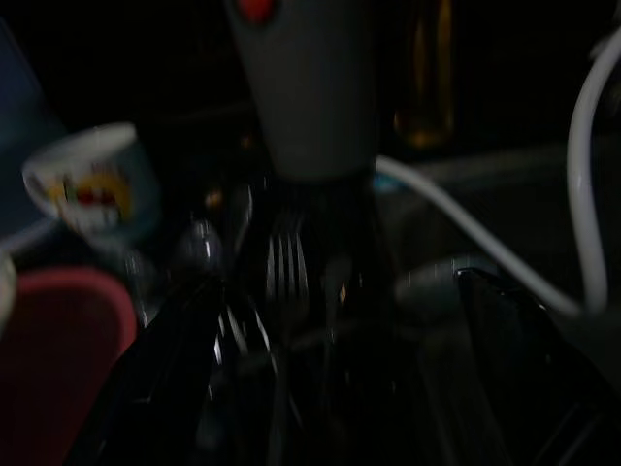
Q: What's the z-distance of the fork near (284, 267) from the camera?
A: That's 23.6 centimeters.
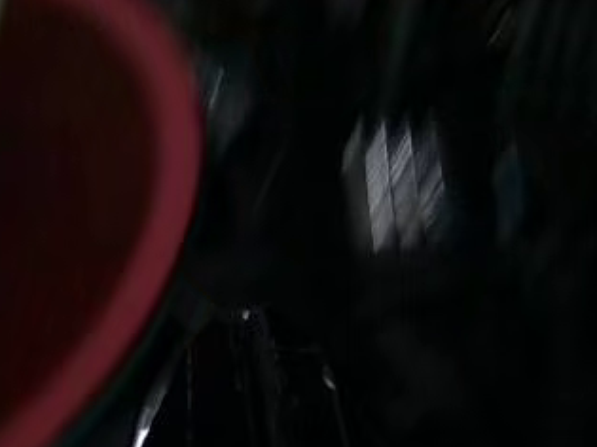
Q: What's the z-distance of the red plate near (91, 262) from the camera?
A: That's 15.1 centimeters.
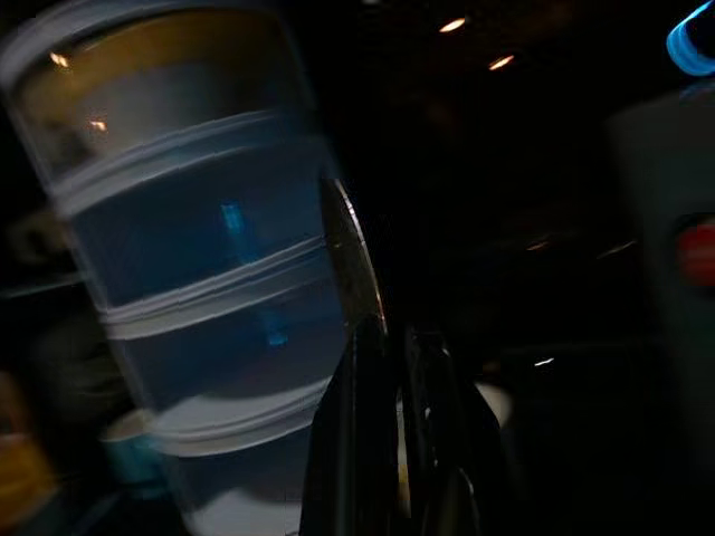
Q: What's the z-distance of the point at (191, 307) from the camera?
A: That's 34.7 centimeters.
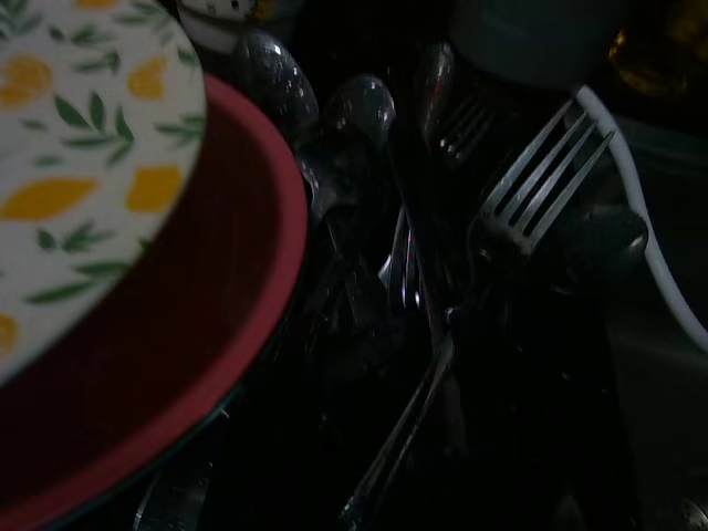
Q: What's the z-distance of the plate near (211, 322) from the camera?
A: That's 14.4 centimeters.
